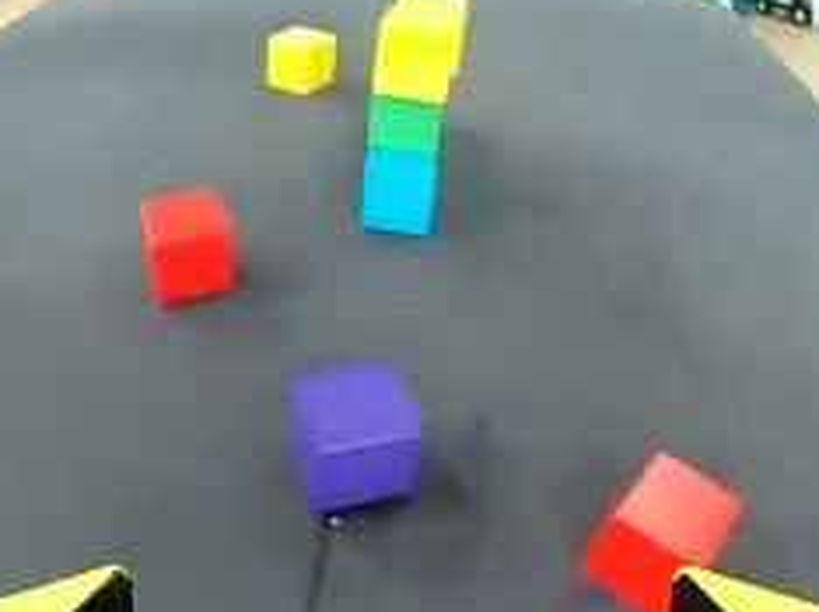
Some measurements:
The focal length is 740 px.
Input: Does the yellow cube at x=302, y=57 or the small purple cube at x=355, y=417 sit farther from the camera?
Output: The yellow cube.
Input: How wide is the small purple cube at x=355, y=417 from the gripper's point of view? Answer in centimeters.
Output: 3.4 cm.
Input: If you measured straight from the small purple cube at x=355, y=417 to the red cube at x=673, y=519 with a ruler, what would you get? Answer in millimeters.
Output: 90 mm.
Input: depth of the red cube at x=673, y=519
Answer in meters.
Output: 0.183 m.
